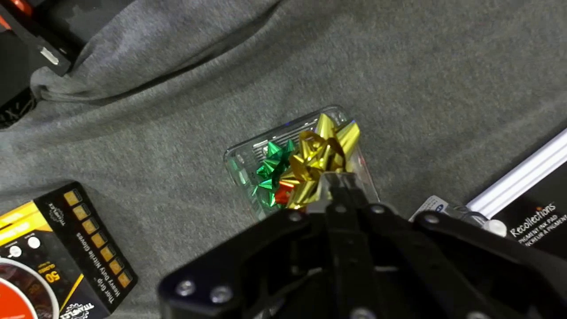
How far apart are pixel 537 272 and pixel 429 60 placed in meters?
0.25

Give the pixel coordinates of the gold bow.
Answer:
(321, 155)

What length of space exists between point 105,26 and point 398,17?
26.3 cm

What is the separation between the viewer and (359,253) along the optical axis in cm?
9.4

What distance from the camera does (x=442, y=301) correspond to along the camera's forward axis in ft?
0.24

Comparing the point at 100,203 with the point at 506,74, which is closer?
the point at 506,74

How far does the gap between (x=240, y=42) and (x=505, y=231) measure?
26.7 centimetres

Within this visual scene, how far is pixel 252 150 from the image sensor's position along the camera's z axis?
0.821 ft

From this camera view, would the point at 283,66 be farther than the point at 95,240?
No

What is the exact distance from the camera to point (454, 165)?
0.33m

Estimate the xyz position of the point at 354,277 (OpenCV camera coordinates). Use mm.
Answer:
(18, 29, 82)

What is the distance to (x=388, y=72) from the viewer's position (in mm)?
306

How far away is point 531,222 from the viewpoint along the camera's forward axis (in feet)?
1.05

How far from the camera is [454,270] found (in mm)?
87

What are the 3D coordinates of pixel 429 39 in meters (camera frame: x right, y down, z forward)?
(0.133, -0.112, 0.298)

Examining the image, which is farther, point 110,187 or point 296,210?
point 110,187

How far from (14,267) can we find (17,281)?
15mm

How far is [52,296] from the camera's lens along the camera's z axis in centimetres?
31.0
